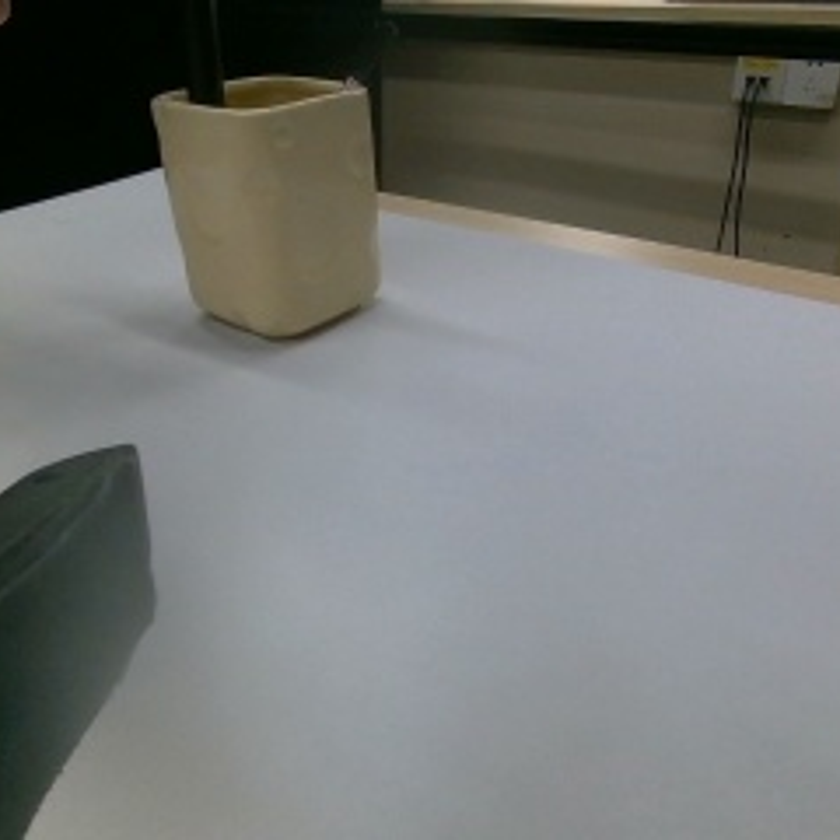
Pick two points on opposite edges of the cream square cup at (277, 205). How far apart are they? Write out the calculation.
Physical span ≈ 9.7 cm
Edge pixels: (177, 225), (377, 187)
Span in pixels = √((377 − 177)² + (225 − 187)²) = 204 px
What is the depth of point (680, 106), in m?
1.412
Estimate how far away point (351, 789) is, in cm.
17.6
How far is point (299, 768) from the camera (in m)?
0.181
